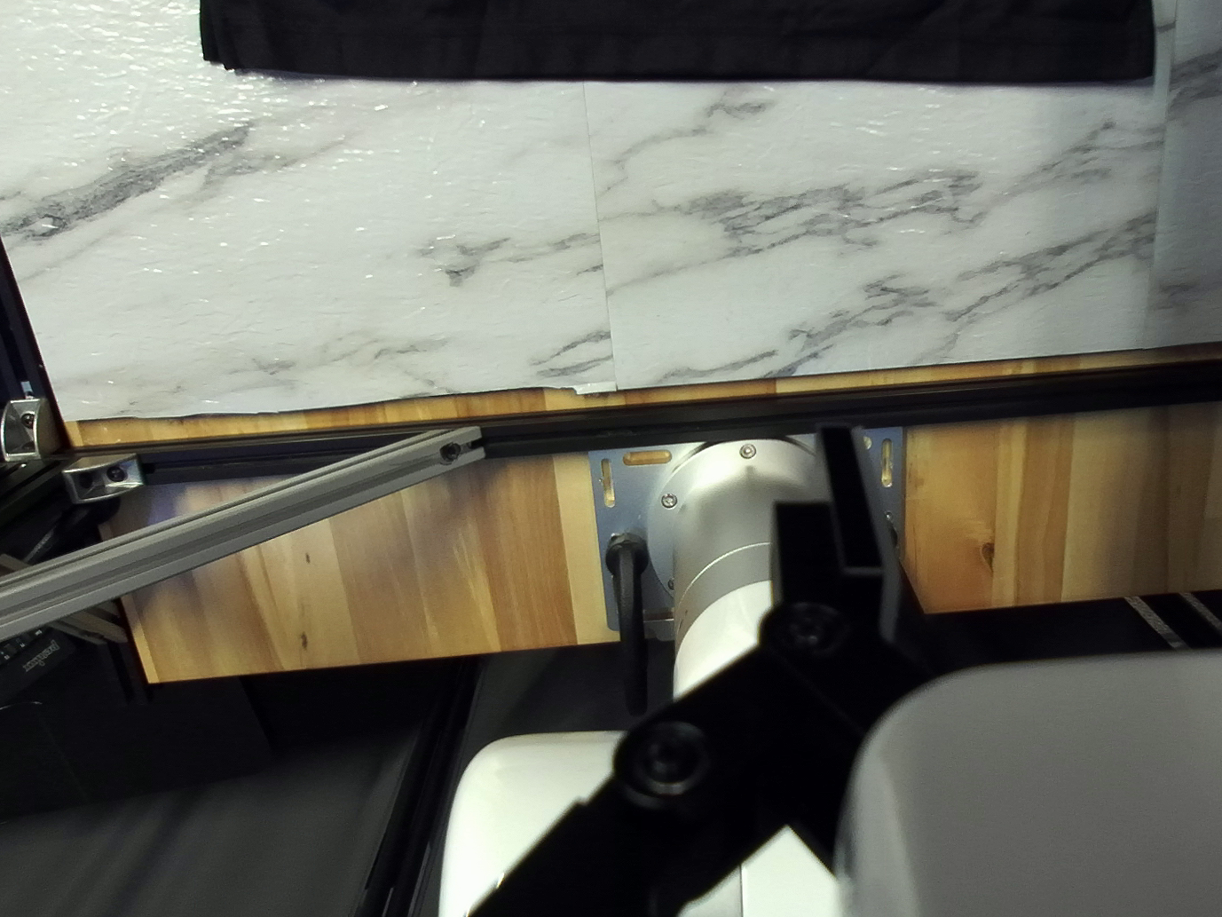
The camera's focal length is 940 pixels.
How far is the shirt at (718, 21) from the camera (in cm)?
46.8
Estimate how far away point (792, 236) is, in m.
0.510
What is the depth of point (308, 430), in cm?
53.1
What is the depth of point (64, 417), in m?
0.519
